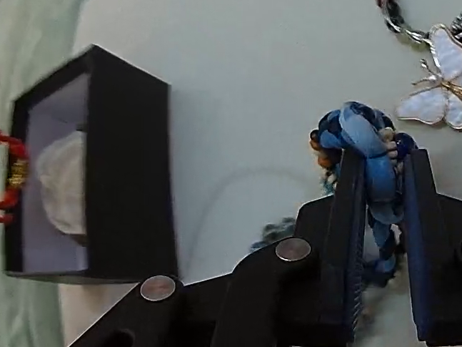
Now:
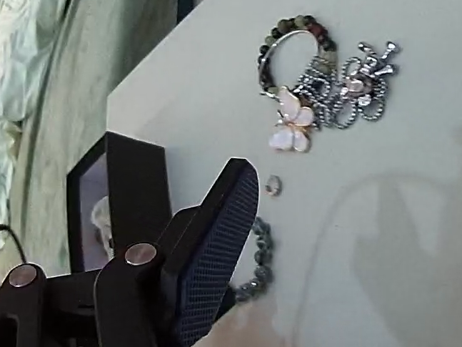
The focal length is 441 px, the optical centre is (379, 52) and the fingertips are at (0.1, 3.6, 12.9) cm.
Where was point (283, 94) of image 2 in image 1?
[437, 37]
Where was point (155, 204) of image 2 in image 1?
[146, 163]
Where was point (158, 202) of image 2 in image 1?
[150, 158]
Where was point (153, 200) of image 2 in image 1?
[144, 156]
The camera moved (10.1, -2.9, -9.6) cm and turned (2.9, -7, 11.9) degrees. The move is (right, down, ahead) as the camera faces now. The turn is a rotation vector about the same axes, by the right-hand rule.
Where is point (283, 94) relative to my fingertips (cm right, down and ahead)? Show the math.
In image 1: (437, 37)
Lens distortion: small
Corrected for the turn = (437, 37) rotated by (-2.9, 7, -11.9) degrees = (490, 42)
Shift in x = 490 − 283 = 207 px
Pixels from centre = 490 − 379 = 111 px
Depth = (focal length × move right − pixels from centre × move ahead) ÷ shift = (441 × 10.1 − 111 × (-9.6)) ÷ 207 = (4454.1 − (-1065.6)) ÷ 207 = 5519.7 ÷ 207 = 26.7 cm
Right of the camera = (x − centre x) × depth ÷ focal length = (283 − 379) × 26.7 ÷ 441 = -5.8 cm
Down from the camera = (y − centre y) × depth ÷ focal length = (94 − 52) × 26.7 ÷ 441 = 2.5 cm
From the fingertips = (right, down, depth) − fingertips = (-5.8, 2.5, 26.7) − (0.1, 3.6, 12.9) = (-5.9, -1.1, 13.8) cm
Between the fingers? no
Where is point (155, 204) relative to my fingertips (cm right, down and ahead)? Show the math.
In image 1: (146, 163)
Lens distortion: too large to triangulate
Estimated depth ≈ 30.3 cm
Right of the camera ≈ -17.9 cm
Down from the camera ≈ 12.1 cm
From the fingertips = (right, down, depth) − fingertips = (-17.9, 12.1, 30.3) − (0.1, 3.6, 12.9) = (-18.0, 8.5, 17.4) cm
Between the fingers? no
